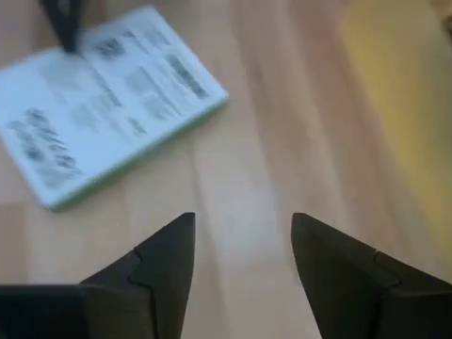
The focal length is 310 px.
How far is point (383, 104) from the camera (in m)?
0.225
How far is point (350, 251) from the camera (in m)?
0.074
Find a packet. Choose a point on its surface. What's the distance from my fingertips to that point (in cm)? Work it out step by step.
Where the fingertips would meet: at (246, 223), depth ~ 10.9 cm
Packet: at (97, 98), depth ~ 18.0 cm
Ahead = object depth - fingertip depth = 18.0 - 10.9 = 7.1 cm
Right of the fingertips ~ -8.1 cm
Down from the fingertips ~ -6.2 cm
Distance = sqrt(ahead**2 + right**2 + down**2) = sqrt(7.1**2 + (-8.1)**2 + (-6.2)**2) = 12.4 cm
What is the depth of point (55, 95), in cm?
17.7
